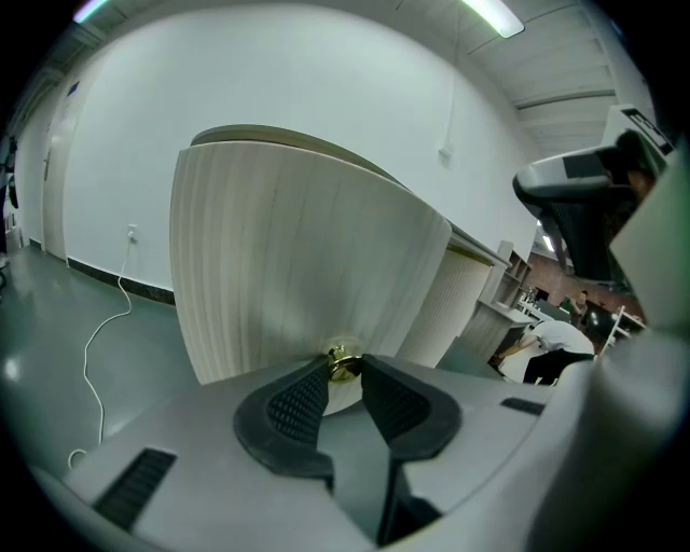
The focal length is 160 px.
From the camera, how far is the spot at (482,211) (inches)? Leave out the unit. 41.5
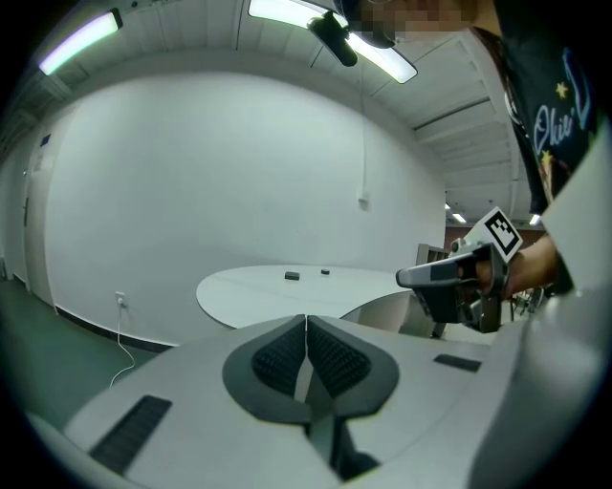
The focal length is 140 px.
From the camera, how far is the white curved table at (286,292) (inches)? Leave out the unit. 19.8
